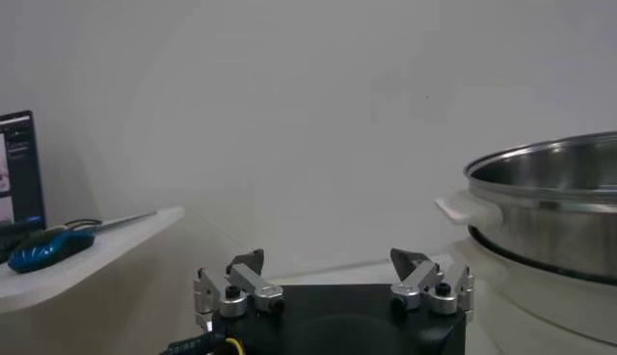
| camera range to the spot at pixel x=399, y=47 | 62.3 cm. |
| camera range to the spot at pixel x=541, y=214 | 26.8 cm. |
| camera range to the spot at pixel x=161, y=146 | 70.7 cm. |
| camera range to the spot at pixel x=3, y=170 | 66.3 cm. |
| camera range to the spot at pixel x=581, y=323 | 26.2 cm. |
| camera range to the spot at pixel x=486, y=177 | 41.3 cm. |
